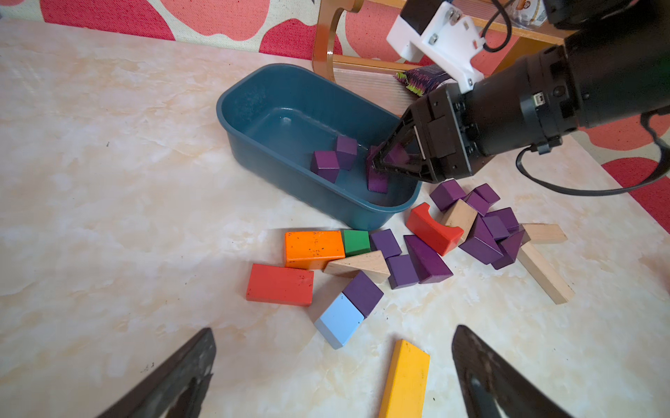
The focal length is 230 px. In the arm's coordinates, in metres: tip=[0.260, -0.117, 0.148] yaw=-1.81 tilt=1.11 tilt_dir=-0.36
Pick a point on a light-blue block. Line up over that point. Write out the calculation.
Light-blue block: pixel (339, 322)
Going straight down, the gripper lands at: (294, 362)
Error right in the picture ≈ 0.033 m
Error up in the picture ≈ 0.026 m
Picture right, in the arm's axes = (cos(yaw), sin(yaw)) = (cos(-1.81), sin(-1.81)) = (-0.237, -0.972)
Picture up, in the arm's axes = (-sin(yaw), cos(yaw)) = (0.972, -0.237)
Move = error right · picture right + error up · picture up = 0.033 · (-0.237, -0.972) + 0.026 · (0.972, -0.237) = (0.017, -0.038) m
Target = tip + move = (0.260, -0.117) + (0.017, -0.038) = (0.277, -0.155) m
Distance to move = √(0.017² + (-0.038)²) = 0.042 m
Lined up already (within 0.02 m)? 0.042 ≥ 0.02, so no
